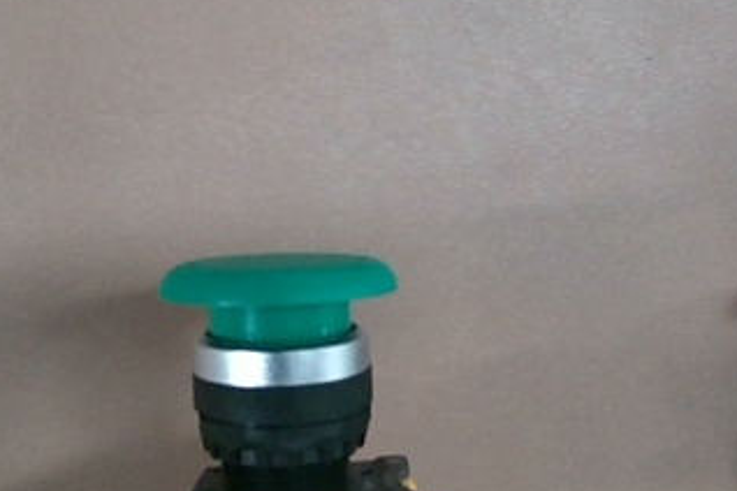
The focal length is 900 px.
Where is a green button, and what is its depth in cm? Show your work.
Location: (279, 299)
Endpoints: (165, 301), (355, 301)
Apparent size = 355 - 165 = 190 px
Real size: about 3.1 cm
Distance = focal length * real size / apparent size = 900 * 3.1 / 190 = 14.7 cm
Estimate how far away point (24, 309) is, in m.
0.234
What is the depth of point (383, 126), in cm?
23.4
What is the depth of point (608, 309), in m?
0.238
